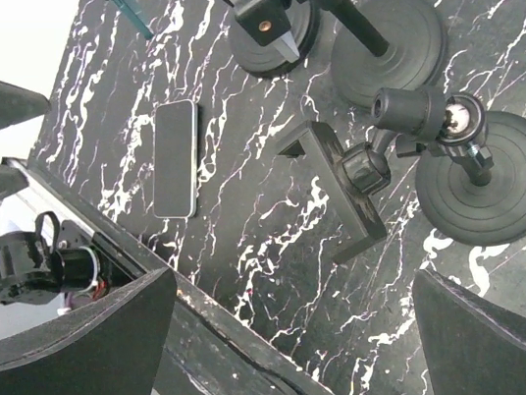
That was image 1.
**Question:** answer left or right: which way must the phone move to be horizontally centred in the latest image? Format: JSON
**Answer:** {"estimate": "right"}

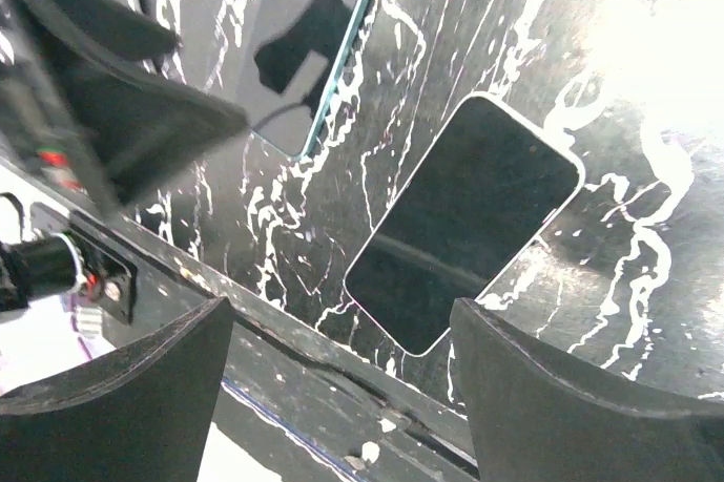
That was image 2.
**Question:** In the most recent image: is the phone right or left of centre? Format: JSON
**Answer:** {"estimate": "right"}

